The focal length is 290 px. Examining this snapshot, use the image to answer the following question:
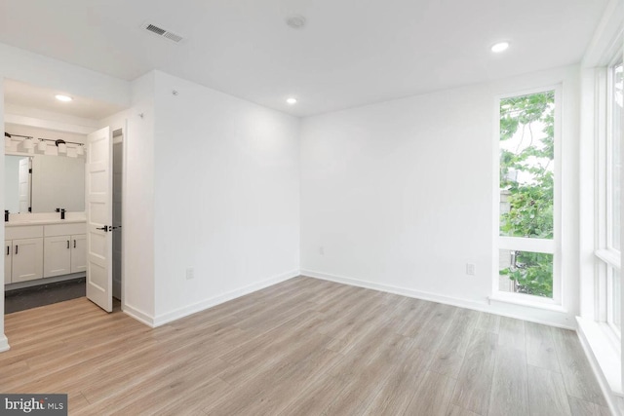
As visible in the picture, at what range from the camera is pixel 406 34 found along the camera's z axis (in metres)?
2.38

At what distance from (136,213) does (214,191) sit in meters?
0.87

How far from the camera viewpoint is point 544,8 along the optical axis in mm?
2062

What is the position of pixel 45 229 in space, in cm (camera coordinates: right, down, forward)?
(-397, 32, 438)

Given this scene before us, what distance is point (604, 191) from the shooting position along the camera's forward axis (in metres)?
2.64

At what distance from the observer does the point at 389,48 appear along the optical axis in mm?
2607

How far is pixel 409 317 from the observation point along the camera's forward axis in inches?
128

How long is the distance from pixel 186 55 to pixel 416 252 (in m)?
3.44

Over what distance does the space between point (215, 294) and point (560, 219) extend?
12.8 feet

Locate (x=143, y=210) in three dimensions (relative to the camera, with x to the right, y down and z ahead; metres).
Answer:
(-1.80, 0.03, 3.15)

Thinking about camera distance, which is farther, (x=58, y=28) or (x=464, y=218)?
(x=464, y=218)

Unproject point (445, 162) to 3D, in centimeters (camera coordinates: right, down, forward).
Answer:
(165, -57, 364)

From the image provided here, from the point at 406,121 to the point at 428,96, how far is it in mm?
387

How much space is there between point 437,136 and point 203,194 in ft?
9.73

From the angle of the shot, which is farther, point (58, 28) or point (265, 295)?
point (265, 295)

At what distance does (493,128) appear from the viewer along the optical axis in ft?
11.0

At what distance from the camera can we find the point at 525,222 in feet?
10.7

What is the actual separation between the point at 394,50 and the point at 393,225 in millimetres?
2216

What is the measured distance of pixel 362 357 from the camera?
243cm

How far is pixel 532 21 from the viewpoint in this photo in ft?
7.29

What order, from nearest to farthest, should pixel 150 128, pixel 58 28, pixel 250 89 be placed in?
pixel 58 28, pixel 150 128, pixel 250 89

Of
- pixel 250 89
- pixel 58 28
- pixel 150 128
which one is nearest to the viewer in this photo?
pixel 58 28

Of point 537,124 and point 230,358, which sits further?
point 537,124
